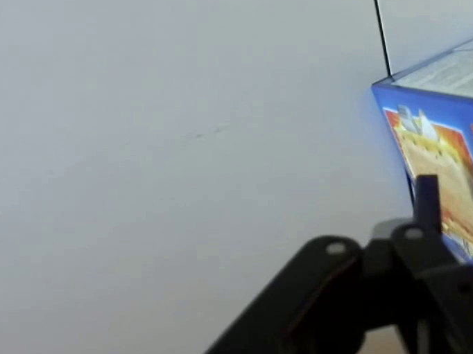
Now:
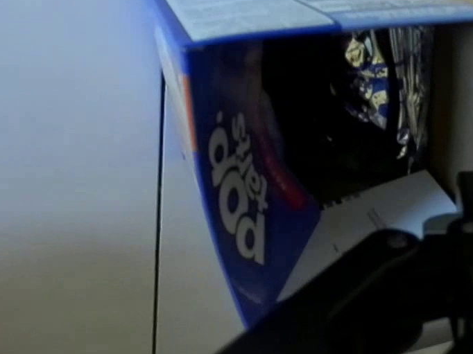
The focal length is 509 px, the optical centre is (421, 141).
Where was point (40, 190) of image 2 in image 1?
hidden
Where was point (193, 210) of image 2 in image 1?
hidden
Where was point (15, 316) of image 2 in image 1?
out of view
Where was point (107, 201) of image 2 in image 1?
hidden
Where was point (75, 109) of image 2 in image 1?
[344, 215]
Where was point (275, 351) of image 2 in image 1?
on the gripper
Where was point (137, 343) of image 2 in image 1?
out of view
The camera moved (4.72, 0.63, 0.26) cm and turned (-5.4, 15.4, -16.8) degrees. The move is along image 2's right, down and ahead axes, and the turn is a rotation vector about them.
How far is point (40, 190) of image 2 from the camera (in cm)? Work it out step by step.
In image 1: hidden, so can't triangulate
Depth by eye ~ 23.1 cm
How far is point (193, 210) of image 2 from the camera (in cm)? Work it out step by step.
In image 1: hidden, so can't triangulate
Depth by eye ~ 27.1 cm
